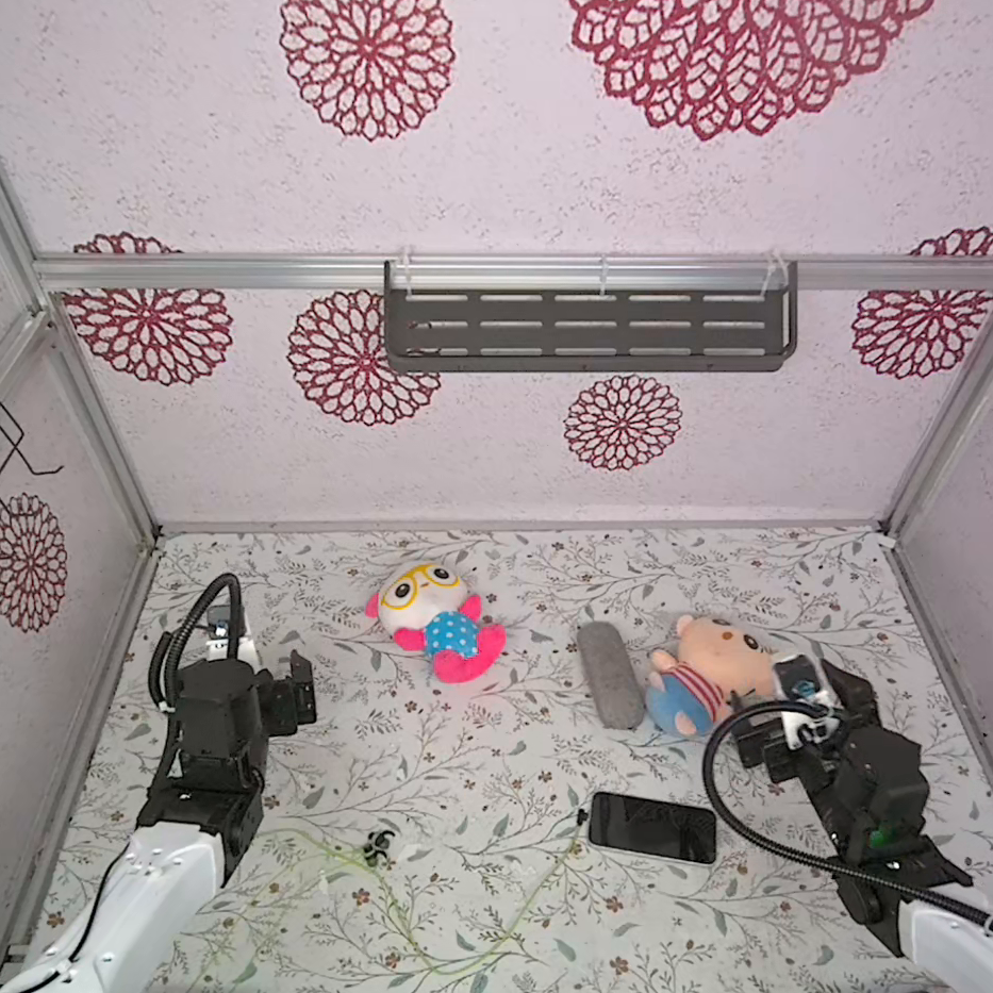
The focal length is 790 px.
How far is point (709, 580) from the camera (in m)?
1.175
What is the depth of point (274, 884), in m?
0.884
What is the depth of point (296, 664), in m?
0.790
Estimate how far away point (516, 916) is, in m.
0.854
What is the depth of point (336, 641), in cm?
110.1
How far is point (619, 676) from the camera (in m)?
1.022
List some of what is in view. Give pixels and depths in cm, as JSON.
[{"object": "green wired earphones", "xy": [376, 850], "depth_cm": 89.8}]
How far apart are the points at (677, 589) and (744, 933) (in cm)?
49.0
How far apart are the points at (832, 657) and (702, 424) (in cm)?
37.7
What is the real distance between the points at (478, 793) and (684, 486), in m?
0.592
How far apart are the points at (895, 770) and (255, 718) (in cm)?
52.6
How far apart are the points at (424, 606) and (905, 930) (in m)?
0.650
